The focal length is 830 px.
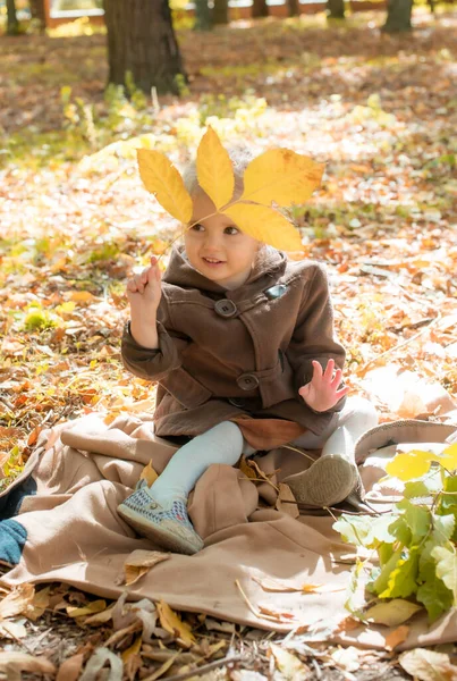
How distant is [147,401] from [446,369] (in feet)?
4.11

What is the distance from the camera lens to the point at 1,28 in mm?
20578

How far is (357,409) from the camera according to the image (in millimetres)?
2844

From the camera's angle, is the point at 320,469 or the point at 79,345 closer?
the point at 320,469

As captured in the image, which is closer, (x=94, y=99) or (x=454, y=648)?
(x=454, y=648)

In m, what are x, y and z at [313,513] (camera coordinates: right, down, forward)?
(0.27, 0.54, 2.58)

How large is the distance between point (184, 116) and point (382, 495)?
6144 millimetres

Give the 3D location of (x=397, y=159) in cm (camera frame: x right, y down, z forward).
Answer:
(134, -143, 655)

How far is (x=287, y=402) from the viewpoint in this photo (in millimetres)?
2756

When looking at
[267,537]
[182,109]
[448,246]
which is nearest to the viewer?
[267,537]

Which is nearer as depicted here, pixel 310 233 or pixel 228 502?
pixel 228 502

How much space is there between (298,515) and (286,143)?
497 cm

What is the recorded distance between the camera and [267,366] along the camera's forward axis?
8.84 feet

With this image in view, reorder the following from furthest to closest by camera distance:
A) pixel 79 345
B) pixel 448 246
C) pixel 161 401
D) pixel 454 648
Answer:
pixel 448 246 > pixel 79 345 > pixel 161 401 > pixel 454 648

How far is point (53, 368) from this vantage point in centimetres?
356

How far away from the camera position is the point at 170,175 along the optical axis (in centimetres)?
217

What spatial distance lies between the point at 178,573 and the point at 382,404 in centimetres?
130

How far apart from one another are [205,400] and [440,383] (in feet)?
3.79

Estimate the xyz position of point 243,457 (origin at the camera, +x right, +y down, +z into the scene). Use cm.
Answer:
(5, 39, 274)

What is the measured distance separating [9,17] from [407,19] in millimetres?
9509

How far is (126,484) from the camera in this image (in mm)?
2600

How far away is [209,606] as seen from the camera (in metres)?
2.06

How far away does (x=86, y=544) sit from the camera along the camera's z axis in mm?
2350
